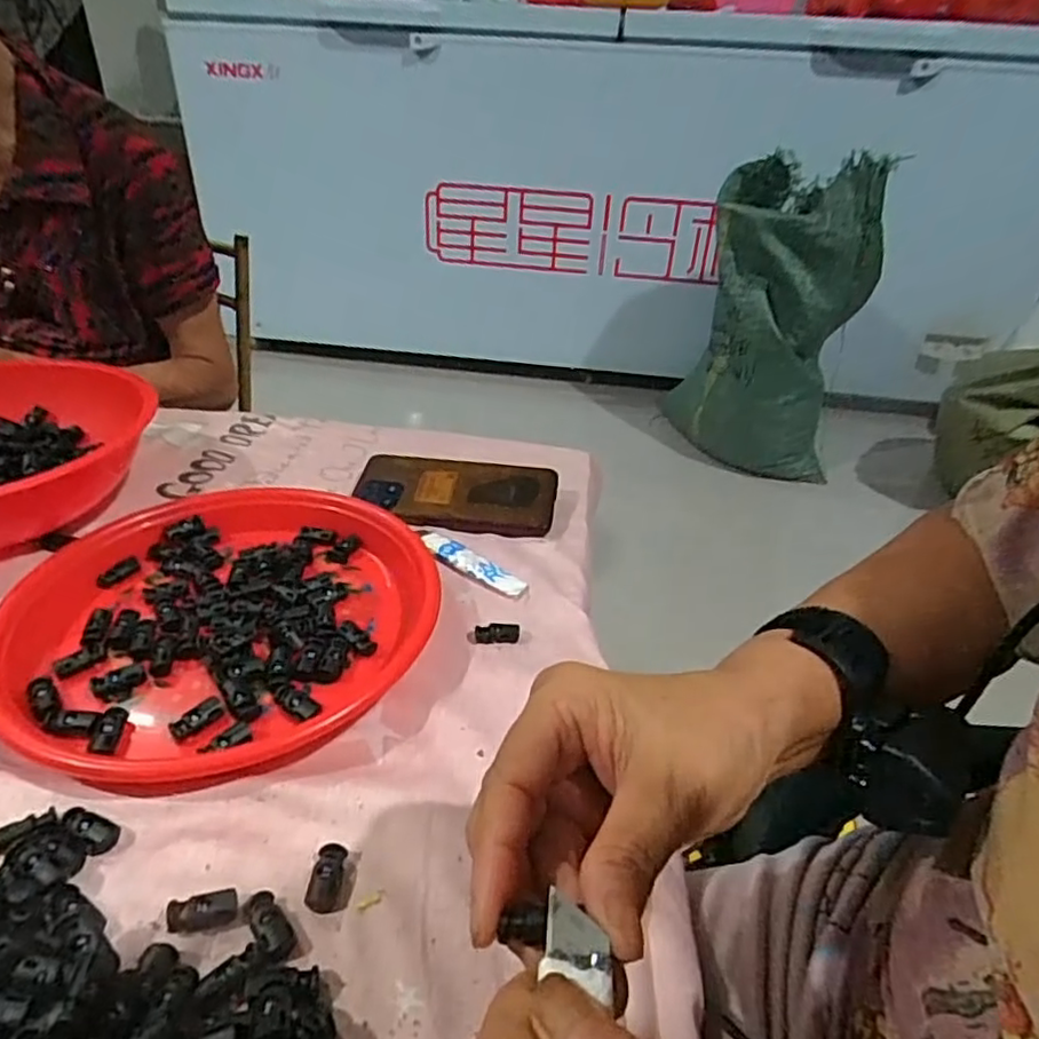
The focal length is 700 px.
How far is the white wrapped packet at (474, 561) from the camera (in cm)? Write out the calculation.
Edges: (421, 535), (523, 595)
Real size parallel to the image plane: about 8.6 cm
Size in pixels = sqrt((523 - 421)^2 + (595 - 535)^2) = 118 px
Distance = focal length * real size / size in pixels = 700 * 8.6 / 118 = 51.0 cm
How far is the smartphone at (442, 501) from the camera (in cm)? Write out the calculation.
Edges: (354, 487), (554, 505)
Real size parallel to the image plane: about 16.6 cm
Size in pixels = sqrt((554 - 354)^2 + (505 - 487)^2) = 201 px
Distance = focal length * real size / size in pixels = 700 * 16.6 / 201 = 57.8 cm
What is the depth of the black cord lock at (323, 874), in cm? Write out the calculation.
Edges: (335, 843), (319, 914)
Real size parallel to the image plane: about 3.3 cm
Size in pixels = sqrt((335 - 319)^2 + (914 - 843)^2) = 73 px
Distance = focal length * real size / size in pixels = 700 * 3.3 / 73 = 31.6 cm
